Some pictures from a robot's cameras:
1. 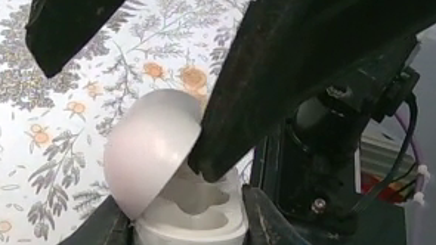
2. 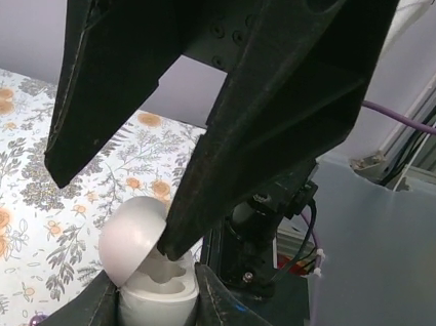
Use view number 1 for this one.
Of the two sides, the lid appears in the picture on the left.
